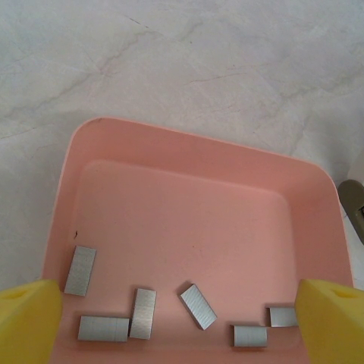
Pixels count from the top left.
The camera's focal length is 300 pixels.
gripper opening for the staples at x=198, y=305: 1.3 centimetres
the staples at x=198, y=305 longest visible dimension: 2.6 centimetres
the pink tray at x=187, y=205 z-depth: 21.3 centimetres
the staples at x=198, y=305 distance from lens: 18.6 centimetres
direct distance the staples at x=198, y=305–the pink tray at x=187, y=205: 6.7 centimetres
